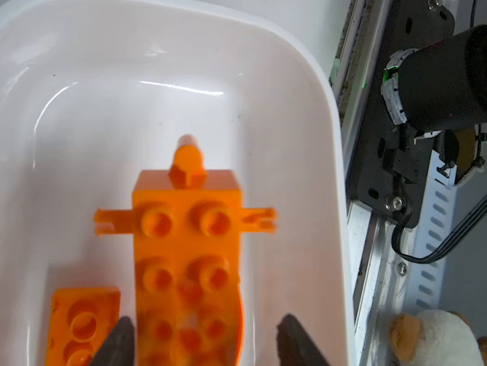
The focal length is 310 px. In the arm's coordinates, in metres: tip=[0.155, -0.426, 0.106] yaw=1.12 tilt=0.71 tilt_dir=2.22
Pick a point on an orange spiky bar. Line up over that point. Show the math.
Orange spiky bar: at (186, 236)
Spot straight below the gripper: (203, 333)
Gap right in the image: about -0.009 m
Gap up in the image: about 0.028 m
Image right, in the arm's axes = (cos(yaw), sin(yaw)) = (cos(1.12), sin(1.12)) = (0.436, 0.900)
Image up, in the arm's axes = (-sin(yaw), cos(yaw)) = (-0.900, 0.436)
Move = gap right * image right + gap up * image up = -0.009 * (0.436, 0.900) + 0.028 * (-0.900, 0.436) = (-0.029, 0.004) m
Goal = tip + move = (0.155, -0.426) + (-0.029, 0.004) = (0.126, -0.422) m
Length of the move = sqrt((-0.029)^2 + 0.004^2) = 0.029 m
Lined up to begin with (within 0.02 m)? 0.029 >= 0.02, so no
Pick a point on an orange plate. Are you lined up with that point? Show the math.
Orange plate: at (82, 328)
Spot straight below the gripper: (203, 333)
Gap right in the image: about -0.032 m
Gap up in the image: about -0.019 m
Image right, in the arm's axes = (cos(yaw), sin(yaw)) = (cos(1.12), sin(1.12)) = (0.436, 0.900)
Image up, in the arm's axes = (-sin(yaw), cos(yaw)) = (-0.900, 0.436)
Move = gap right * image right + gap up * image up = -0.032 * (0.436, 0.900) + (-0.019) * (-0.900, 0.436) = (0.003, -0.037) m
Goal = tip + move = (0.155, -0.426) + (0.003, -0.037) = (0.158, -0.463) m
Length of the move = sqrt(0.003^2 + (-0.037)^2) = 0.037 m
Lined up (within 0.02 m)? 0.037 >= 0.02, so no
